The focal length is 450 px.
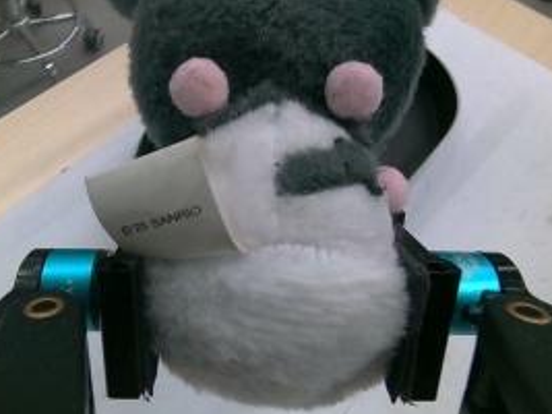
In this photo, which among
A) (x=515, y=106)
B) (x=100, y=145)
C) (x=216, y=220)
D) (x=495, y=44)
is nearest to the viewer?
(x=216, y=220)

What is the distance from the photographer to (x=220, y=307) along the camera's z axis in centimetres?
7.7

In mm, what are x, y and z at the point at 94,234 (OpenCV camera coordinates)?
(-120, 18, 282)

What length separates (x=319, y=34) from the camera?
0.077 metres

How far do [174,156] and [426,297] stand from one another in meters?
0.051

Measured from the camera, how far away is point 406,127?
1.275ft

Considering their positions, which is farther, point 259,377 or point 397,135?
point 397,135

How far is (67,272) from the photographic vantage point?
81 mm

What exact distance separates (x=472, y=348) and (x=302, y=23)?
28.2 centimetres

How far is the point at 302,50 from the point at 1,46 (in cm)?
128.9

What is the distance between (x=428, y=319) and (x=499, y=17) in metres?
0.546

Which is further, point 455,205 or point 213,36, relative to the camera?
point 455,205

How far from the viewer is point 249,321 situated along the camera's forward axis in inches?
2.98

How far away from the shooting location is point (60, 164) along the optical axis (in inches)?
12.75

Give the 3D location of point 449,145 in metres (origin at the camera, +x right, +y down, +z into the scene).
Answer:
(0.140, -0.050, 0.389)

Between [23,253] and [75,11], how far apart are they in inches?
41.27

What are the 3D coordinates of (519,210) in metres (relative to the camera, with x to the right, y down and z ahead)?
(0.184, 0.002, 0.370)

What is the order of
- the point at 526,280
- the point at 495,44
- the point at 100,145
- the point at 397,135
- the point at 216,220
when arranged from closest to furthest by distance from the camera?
the point at 216,220, the point at 100,145, the point at 526,280, the point at 397,135, the point at 495,44

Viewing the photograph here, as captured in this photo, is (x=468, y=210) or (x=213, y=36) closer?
(x=213, y=36)

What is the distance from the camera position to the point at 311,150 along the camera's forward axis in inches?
3.07

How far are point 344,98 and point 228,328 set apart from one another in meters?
0.043

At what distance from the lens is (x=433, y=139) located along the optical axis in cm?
38.5

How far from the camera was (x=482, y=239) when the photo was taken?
1.143ft
